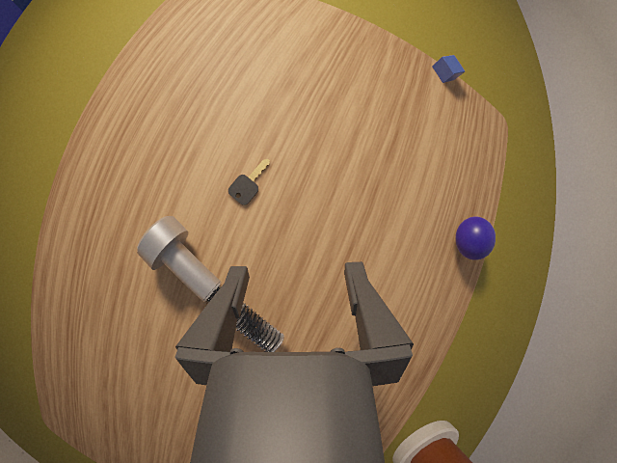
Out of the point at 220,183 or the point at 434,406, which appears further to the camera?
the point at 434,406

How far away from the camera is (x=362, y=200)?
7.81 inches

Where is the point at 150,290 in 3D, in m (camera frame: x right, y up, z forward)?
(-0.127, -0.048, 0.172)

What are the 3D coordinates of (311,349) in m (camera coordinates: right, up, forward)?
(0.003, -0.098, 0.193)

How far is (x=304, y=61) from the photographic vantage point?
0.190 meters

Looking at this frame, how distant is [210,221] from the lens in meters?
0.180

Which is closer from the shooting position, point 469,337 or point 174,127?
point 174,127

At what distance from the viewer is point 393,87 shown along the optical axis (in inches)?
8.00

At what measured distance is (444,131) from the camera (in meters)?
0.212

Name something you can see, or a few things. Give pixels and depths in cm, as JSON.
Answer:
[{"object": "key", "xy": [247, 184], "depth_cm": 18.1}, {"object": "bolt", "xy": [199, 277], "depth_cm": 15.3}, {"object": "block", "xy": [448, 68], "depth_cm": 19.3}, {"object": "ball", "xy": [475, 238], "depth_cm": 18.0}]

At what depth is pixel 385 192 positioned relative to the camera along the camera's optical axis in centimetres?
20.2

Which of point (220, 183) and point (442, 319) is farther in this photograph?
point (442, 319)

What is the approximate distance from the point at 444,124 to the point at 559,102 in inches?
16.81

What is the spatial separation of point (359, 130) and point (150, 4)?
0.933 ft

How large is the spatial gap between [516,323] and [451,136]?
25.4 centimetres

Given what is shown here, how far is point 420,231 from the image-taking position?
207 mm

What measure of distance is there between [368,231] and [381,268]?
3.3 centimetres

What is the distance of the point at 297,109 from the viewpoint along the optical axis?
18.9cm
